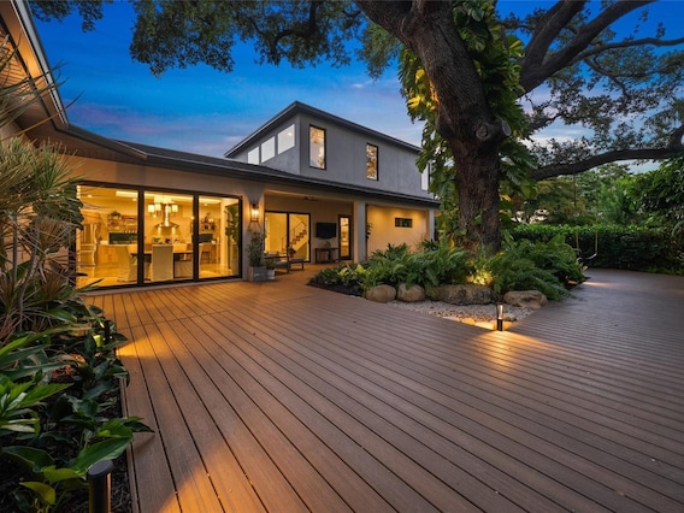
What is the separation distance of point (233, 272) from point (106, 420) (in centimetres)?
668

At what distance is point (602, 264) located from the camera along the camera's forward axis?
38.8ft

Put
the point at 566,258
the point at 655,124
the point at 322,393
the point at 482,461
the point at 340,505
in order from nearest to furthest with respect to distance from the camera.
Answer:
1. the point at 340,505
2. the point at 482,461
3. the point at 322,393
4. the point at 566,258
5. the point at 655,124

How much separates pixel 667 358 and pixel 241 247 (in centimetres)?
799

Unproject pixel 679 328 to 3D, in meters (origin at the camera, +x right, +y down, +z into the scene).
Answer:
(4.38, 0.93, 4.02)

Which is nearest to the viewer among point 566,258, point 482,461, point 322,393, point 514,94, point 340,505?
point 340,505

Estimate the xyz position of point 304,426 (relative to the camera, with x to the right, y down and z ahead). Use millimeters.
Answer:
(-238, 1065, 1898)

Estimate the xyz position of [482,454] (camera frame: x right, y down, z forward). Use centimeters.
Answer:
(75, 106, 165)

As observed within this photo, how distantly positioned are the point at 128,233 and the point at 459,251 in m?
7.13

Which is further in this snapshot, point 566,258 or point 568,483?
point 566,258

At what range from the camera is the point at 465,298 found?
5.37m

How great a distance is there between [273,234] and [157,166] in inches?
223

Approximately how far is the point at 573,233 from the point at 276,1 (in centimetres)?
1300

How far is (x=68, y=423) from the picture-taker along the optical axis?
172 cm

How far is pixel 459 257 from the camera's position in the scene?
590cm

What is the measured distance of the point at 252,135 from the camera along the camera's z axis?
1309 cm

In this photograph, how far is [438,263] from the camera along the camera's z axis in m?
5.89

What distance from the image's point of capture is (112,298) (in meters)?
5.87

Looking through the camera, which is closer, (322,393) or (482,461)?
(482,461)

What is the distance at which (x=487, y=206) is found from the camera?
6385 mm

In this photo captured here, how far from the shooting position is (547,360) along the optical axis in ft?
9.69

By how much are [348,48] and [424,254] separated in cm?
671
